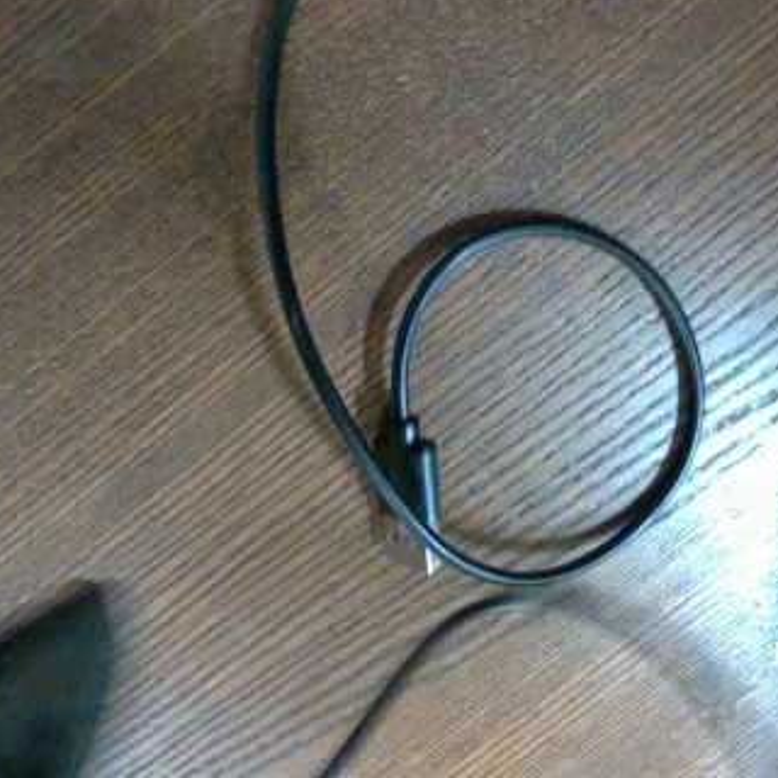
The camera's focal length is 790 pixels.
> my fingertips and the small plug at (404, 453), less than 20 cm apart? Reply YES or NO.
YES
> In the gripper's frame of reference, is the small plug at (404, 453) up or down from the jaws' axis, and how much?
2.1 cm down
